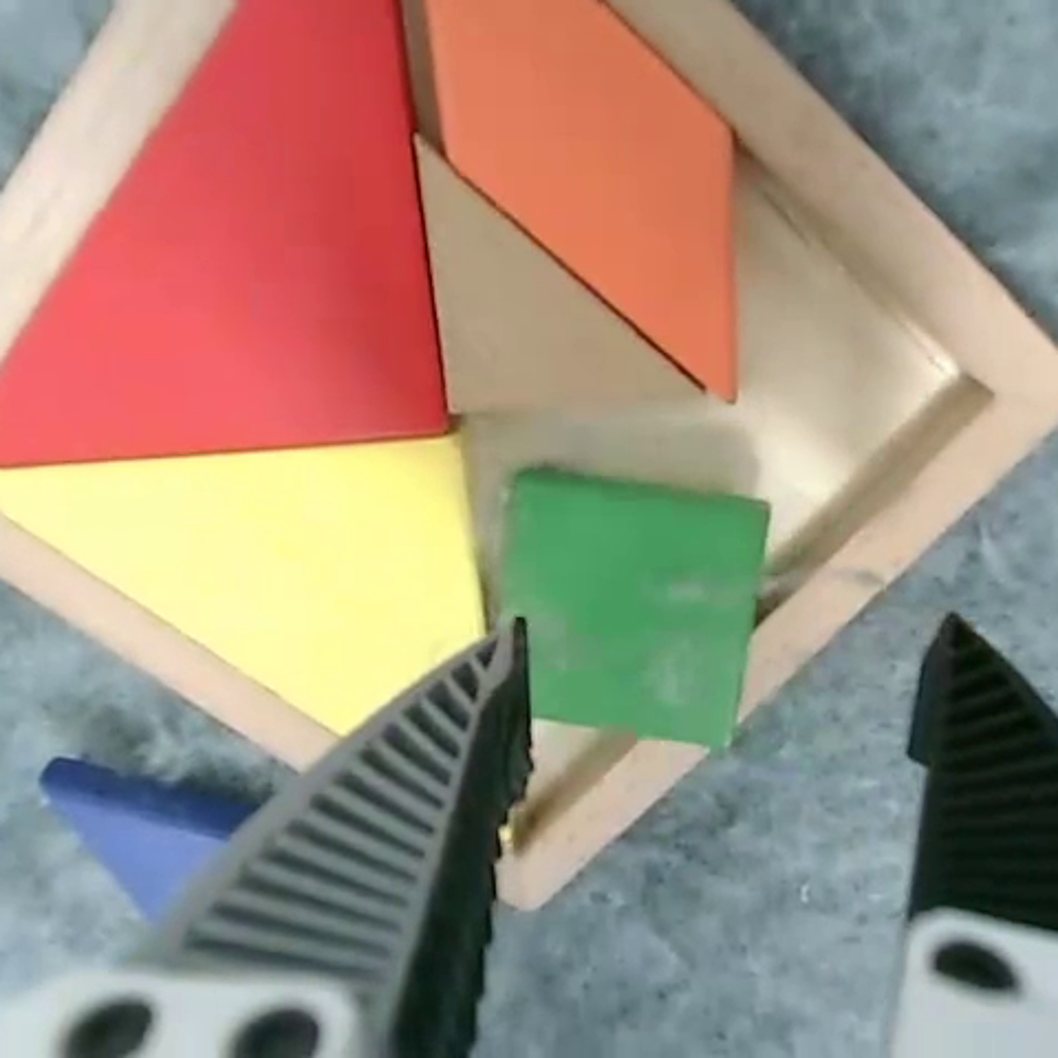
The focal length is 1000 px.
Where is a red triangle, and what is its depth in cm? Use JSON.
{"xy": [243, 245], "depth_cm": 11.5}
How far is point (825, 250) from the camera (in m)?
0.121
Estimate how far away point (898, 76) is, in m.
0.113
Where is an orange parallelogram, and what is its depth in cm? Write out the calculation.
Location: (583, 166)
Endpoints: (539, 243), (683, 82)
Size in the image = √((683 - 539)² + (243 - 82)²) = 216 px
Physical size ≈ 2.3 cm
Distance = focal length · physical size / size in the image = 1000 · 2.3 / 216 = 10.6 cm
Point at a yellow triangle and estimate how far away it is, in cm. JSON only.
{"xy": [265, 574], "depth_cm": 13.6}
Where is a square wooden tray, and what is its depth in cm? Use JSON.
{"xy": [995, 371], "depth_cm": 12.3}
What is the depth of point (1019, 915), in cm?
8.0
